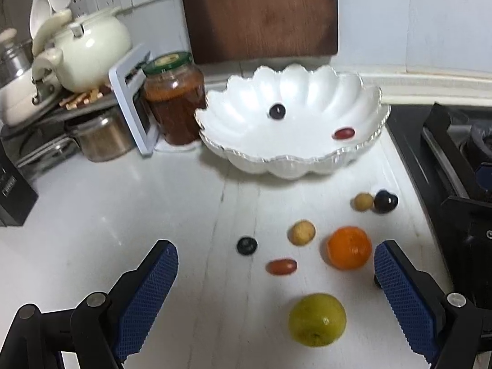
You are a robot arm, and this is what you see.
From this photo, how wide is the orange at 349,247?
=> 47 millimetres
